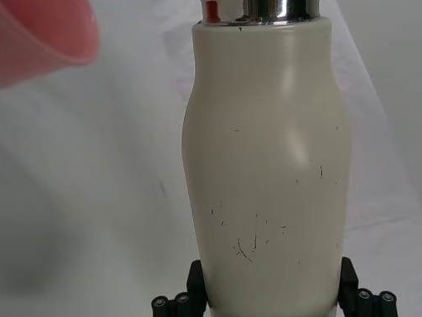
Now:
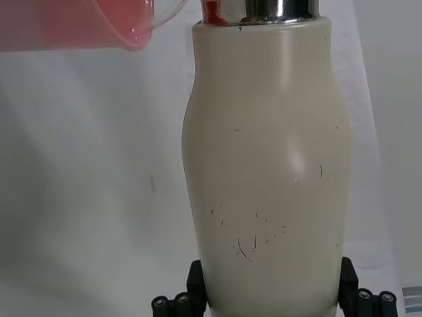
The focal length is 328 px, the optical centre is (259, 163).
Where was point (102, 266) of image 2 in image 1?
[131, 273]
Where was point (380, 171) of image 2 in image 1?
[385, 123]
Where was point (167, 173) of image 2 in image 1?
[176, 176]
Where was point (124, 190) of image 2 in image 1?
[136, 201]
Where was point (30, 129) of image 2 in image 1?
[29, 165]
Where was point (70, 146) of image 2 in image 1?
[72, 171]
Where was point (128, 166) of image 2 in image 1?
[135, 178]
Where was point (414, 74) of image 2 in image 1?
[400, 18]
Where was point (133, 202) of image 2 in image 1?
[148, 210]
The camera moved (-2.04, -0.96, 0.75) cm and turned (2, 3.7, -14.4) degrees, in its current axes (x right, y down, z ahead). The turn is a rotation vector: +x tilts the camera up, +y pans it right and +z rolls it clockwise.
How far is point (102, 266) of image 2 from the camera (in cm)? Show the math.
Same point in image 1: (131, 273)
Lens distortion: small
With the camera's turn undone = (131, 273) rotated by (-2, -3.7, 14.4) degrees = (78, 250)
Shift in x = 78 - 102 = -24 px
Pixels from centre = 78 - 259 = -181 px
Depth = (focal length × move right - pixels from centre × move ahead) / shift = (328 × (-2.04) - (-181) × 0.75) / (-24) = (-669.12 - (-135.75)) / (-24) = -533.37 / (-24) = 22.2 cm
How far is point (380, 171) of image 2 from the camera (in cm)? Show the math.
Same point in image 1: (385, 123)
Lens distortion: small
With the camera's turn undone = (385, 123) rotated by (-2, -3.7, 14.4) degrees = (366, 164)
Shift in x = 366 - 380 = -14 px
Pixels from centre = 366 - 259 = 107 px
Depth = (focal length × move right - pixels from centre × move ahead) / shift = (328 × (-2.04) - 107 × 0.75) / (-14) = (-669.12 - 80.25) / (-14) = -749.37 / (-14) = 53.5 cm
